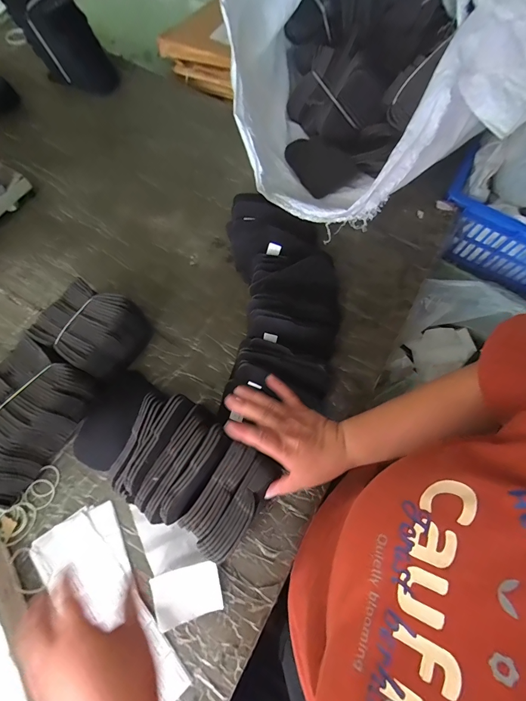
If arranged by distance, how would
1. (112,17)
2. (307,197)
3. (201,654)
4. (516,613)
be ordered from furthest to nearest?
(112,17)
(307,197)
(201,654)
(516,613)

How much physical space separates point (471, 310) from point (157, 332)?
2.131 ft

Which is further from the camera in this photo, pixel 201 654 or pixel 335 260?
pixel 335 260

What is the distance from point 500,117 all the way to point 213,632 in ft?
2.680

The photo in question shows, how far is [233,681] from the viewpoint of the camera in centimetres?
42.7

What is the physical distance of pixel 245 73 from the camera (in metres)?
0.642

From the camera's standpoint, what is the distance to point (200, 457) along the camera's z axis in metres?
0.431

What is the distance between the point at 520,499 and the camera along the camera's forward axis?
0.190 meters

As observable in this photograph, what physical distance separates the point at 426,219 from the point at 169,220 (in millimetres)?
514

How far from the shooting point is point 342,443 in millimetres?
413

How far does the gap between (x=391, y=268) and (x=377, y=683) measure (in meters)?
0.592

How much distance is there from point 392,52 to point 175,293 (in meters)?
0.616

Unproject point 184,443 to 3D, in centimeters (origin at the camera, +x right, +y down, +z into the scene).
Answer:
(-10.4, 12.2, 45.1)

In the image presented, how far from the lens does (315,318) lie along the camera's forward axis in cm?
52.7

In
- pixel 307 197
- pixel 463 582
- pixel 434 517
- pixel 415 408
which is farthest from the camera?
pixel 307 197

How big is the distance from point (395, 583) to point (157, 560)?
375 mm

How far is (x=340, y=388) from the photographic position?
0.565 metres

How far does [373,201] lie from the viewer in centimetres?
56.6

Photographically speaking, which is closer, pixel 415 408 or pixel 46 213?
pixel 415 408

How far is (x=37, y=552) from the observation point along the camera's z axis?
46.9cm

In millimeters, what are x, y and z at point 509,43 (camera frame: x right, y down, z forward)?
(327, -407, 452)

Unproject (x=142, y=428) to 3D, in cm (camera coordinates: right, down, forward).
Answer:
(-16.3, 10.6, 46.1)

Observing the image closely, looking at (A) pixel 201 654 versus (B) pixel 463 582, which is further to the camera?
(A) pixel 201 654
